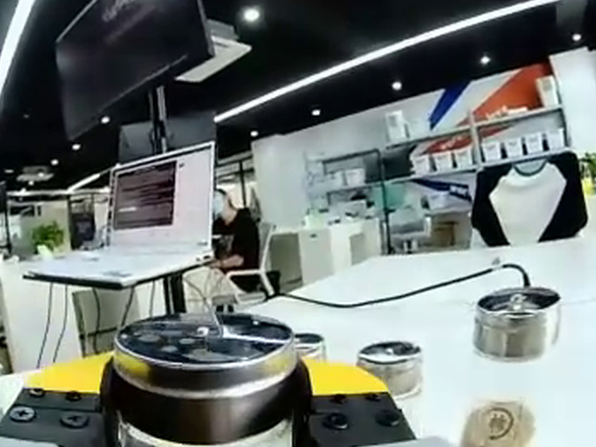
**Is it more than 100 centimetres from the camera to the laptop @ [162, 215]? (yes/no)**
no

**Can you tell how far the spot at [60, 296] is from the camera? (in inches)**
roughly 64.9 inches

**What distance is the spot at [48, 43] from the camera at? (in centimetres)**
roughly 266.4 centimetres

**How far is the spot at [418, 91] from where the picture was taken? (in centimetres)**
roughly 521.1 centimetres

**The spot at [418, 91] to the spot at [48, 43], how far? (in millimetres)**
roughly 5063 millimetres

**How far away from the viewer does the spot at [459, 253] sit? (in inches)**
roughly 41.6 inches

